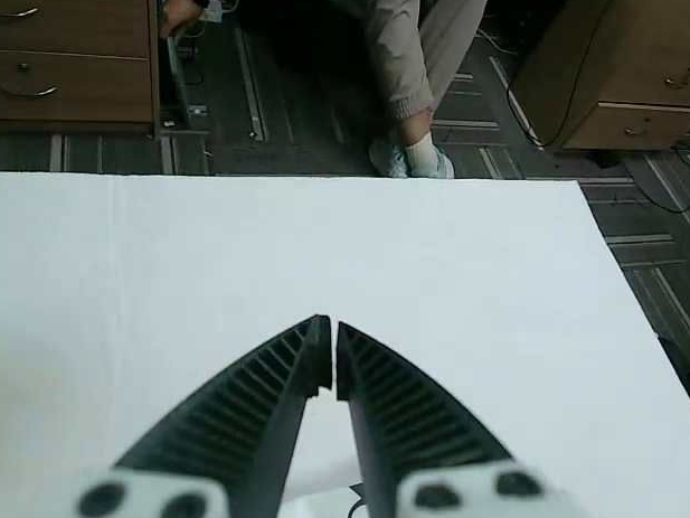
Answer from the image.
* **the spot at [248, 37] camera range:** 1.62 m.
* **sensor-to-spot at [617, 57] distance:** 1.22 m.
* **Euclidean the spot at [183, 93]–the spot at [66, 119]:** 0.32 m.
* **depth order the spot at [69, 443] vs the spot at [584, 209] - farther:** The spot at [584, 209].
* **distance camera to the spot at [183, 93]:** 1.42 m.
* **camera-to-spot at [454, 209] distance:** 0.40 m.
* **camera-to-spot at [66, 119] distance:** 1.20 m.
